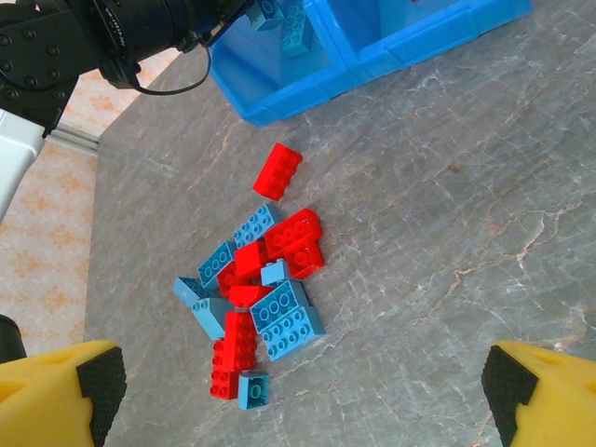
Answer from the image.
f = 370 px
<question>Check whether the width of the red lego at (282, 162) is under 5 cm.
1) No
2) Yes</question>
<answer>2</answer>
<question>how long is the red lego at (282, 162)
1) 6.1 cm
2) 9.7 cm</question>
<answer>1</answer>
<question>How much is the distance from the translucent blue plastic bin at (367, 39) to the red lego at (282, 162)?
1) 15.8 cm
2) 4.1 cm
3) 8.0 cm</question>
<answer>1</answer>
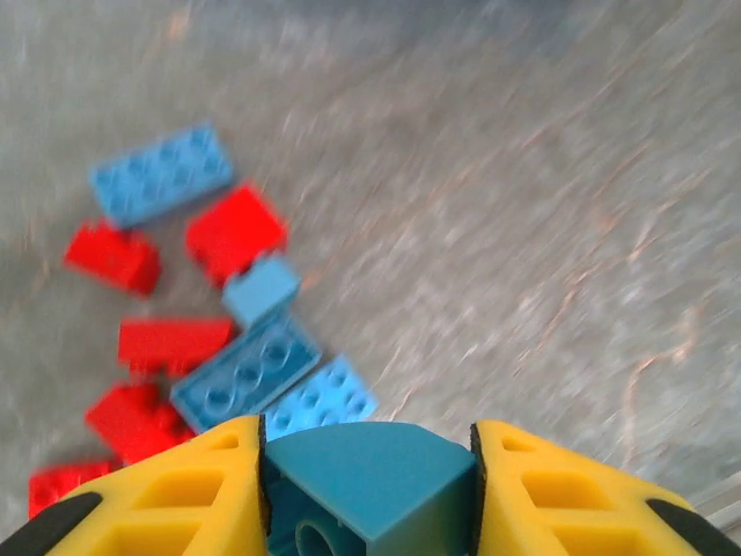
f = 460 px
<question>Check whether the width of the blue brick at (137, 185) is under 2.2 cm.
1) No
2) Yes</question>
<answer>1</answer>
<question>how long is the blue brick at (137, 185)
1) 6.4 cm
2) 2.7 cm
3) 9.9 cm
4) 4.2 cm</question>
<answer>1</answer>
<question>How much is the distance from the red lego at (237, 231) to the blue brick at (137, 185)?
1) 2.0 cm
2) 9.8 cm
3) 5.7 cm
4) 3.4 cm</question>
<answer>3</answer>
